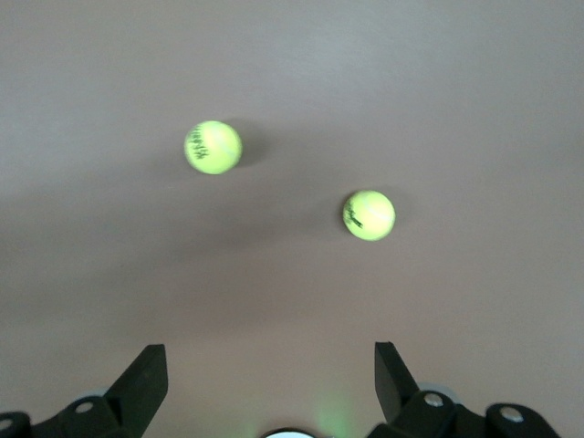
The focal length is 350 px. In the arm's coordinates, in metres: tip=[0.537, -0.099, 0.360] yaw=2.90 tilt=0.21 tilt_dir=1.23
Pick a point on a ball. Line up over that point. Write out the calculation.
Ball: at (213, 148)
Going straight down, the gripper lands at: (288, 181)
Offset right in the picture ≈ -0.089 m
Offset up in the picture ≈ 0.056 m
Picture right, in the arm's axes = (cos(yaw), sin(yaw)) = (cos(2.90), sin(2.90)) = (-0.971, 0.239)
Picture up, in the arm's axes = (-sin(yaw), cos(yaw)) = (-0.239, -0.971)
Move = offset right * picture right + offset up * picture up = -0.089 * (-0.971, 0.239) + 0.056 * (-0.239, -0.971) = (0.073, -0.076) m
New position = tip + move = (0.537, -0.099) + (0.073, -0.076) = (0.610, -0.175) m
Distance to move = sqrt(0.073^2 + (-0.076)^2) = 0.105 m
Lined up before moving (within 0.02 m)? 0.105 >= 0.02, so no
